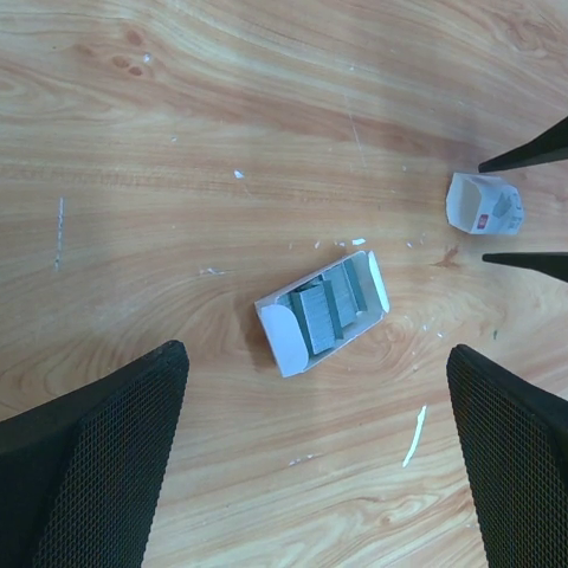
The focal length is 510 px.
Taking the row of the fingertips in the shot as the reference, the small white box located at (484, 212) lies above it.
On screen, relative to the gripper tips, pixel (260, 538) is lower.
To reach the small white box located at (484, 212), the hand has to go right.
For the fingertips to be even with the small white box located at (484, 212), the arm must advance 13.5 centimetres.
